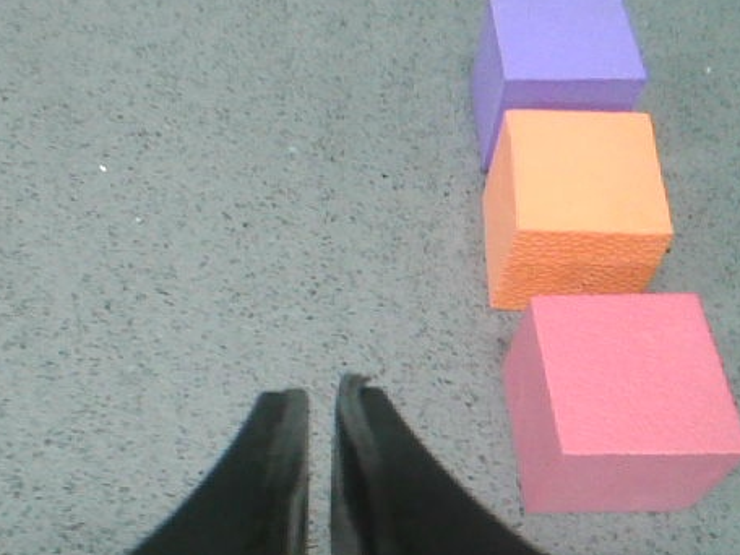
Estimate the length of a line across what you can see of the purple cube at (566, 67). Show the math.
Real size ≈ 8.1 cm
Endpoints: (472, 82), (639, 56)
Size in the image = √((639 - 472)² + (82 - 56)²) = 169 px
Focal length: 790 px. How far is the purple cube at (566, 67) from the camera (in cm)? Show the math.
Distance from the camera = focal length · real size / size in the image = 790 · 8.1 / 169 = 37.9 cm
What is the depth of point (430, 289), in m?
0.356
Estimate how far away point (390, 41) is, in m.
0.451
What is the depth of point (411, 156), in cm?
40.2
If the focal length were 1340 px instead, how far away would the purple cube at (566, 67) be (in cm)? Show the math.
Distance from the camera = focal length · real size / size in the image = 1340 · 8.1 / 169 = 64.2 cm
